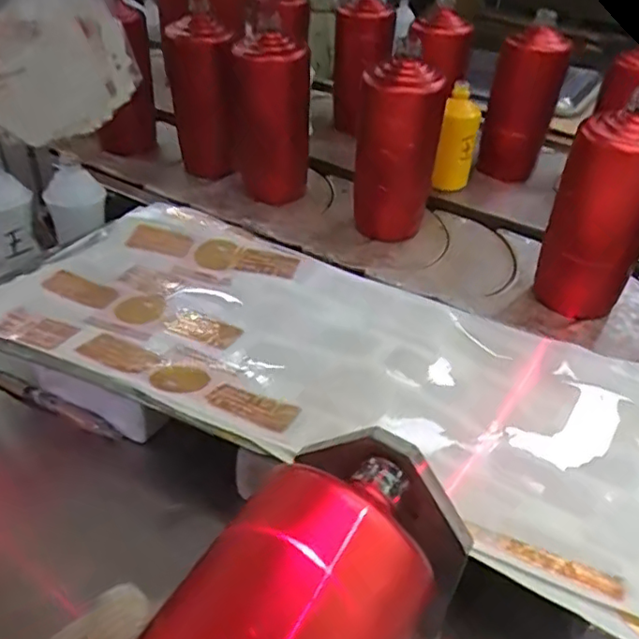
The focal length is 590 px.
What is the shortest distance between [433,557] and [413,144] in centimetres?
40.1

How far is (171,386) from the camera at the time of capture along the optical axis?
1.286 feet

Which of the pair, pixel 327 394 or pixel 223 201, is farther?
pixel 223 201

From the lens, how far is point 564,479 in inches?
14.31

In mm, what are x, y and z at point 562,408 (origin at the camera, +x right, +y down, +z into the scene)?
(171, 63, 417)

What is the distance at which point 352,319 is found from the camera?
0.458 meters

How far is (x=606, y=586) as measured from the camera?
0.945 ft

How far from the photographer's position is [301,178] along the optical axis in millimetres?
704

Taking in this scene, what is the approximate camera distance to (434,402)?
0.400 m

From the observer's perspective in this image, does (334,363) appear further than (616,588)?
Yes

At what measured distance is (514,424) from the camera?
1.307 feet

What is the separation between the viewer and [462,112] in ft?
2.175

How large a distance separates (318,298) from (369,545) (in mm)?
275

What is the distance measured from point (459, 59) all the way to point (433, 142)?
263 mm

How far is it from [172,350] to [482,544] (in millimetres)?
244

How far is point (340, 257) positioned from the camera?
614 millimetres

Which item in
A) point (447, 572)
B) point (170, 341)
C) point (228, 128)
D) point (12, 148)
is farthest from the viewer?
point (228, 128)

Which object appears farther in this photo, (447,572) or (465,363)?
(465,363)

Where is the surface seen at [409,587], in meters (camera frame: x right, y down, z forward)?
(0.035, 0.104, 0.229)

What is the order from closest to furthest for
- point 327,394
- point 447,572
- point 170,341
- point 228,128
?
1. point 447,572
2. point 327,394
3. point 170,341
4. point 228,128

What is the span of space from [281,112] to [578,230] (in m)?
0.347

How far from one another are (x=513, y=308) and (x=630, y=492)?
0.733ft

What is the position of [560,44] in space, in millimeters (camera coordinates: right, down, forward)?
(286, -325, 701)
